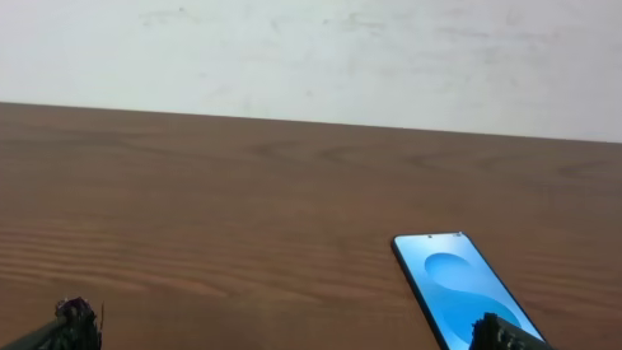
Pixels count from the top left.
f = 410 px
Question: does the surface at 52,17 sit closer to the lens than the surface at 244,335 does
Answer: No.

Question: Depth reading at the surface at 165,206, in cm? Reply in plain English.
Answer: Roughly 40.7 centimeters.

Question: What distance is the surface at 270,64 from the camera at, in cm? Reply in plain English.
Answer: Around 57.6 centimeters.

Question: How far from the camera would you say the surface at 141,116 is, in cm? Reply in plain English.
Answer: That's 58.8 centimeters.

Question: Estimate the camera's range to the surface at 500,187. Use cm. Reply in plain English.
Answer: Somewhere near 50.2 centimeters.

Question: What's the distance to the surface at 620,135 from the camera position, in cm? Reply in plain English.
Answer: 65.0 centimeters, roughly.

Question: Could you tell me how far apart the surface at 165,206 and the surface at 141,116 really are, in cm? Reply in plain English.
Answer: I get 23.7 centimeters.

